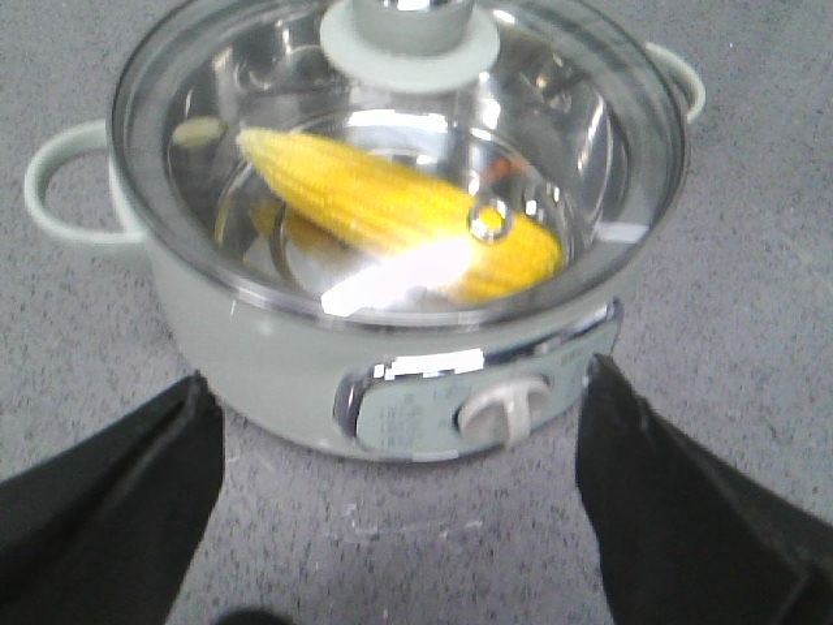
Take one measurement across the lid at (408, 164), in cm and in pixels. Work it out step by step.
Physical span ≈ 21.6 cm
Opposite edges: (116, 164), (683, 164)
Span in pixels = 683 - 116 = 567 px
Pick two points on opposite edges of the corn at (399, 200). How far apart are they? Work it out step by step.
Physical span ≈ 4.5 cm
Opposite edges: (376, 256), (413, 169)
Span in pixels = √((413 - 376)² + (256 - 169)²) = 95 px
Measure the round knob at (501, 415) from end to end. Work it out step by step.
Physical span ≈ 3.8 cm
Opposite edges: (459, 431), (548, 398)
Span in pixels = √((548 - 459)² + (431 - 398)²) = 95 px
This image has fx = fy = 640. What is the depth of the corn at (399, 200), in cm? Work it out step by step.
Distance from the camera = focal length · physical span / span in pixels = 640 · 4.5 / 95 = 30.3 cm
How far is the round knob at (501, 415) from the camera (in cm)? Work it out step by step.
Distance from the camera = focal length · physical span / span in pixels = 640 · 3.8 / 95 = 25.6 cm
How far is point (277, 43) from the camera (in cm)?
32.7
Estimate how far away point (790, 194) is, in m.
0.444
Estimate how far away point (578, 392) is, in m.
0.274
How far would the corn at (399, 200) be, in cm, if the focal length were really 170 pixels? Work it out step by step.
Distance from the camera = focal length · physical span / span in pixels = 170 · 4.5 / 95 = 8.1 cm
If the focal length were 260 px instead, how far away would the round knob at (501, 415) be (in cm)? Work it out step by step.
Distance from the camera = focal length · physical span / span in pixels = 260 · 3.8 / 95 = 10.4 cm
